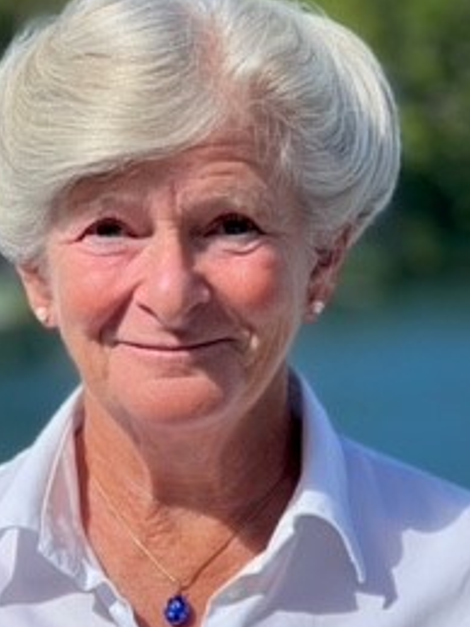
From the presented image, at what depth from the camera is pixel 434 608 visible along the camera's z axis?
4.67 ft

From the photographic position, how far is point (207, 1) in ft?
4.71

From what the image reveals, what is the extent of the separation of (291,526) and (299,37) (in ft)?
1.06

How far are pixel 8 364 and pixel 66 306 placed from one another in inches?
893

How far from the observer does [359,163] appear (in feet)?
4.75

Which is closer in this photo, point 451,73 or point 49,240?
point 49,240

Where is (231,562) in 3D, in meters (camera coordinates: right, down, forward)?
(0.00, 0.17, 1.49)

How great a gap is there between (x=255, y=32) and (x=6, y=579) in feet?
1.30

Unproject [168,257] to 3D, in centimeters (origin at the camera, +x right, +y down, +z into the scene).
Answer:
(-4, -4, 141)

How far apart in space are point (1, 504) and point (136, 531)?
0.32 ft

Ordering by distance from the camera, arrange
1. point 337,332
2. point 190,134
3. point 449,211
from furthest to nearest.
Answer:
point 449,211 > point 337,332 > point 190,134

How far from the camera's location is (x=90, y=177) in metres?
1.42

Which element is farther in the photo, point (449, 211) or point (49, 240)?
point (449, 211)

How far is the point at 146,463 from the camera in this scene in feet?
4.89

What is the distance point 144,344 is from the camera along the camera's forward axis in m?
1.42

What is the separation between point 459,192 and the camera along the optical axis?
2003 inches

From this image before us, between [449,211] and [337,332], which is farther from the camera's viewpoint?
[449,211]

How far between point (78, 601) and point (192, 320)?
20 centimetres

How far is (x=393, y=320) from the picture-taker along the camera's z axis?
29750mm

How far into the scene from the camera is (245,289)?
142cm

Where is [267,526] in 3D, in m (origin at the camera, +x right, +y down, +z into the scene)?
(0.02, 0.15, 1.51)

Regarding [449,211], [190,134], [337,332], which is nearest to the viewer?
[190,134]
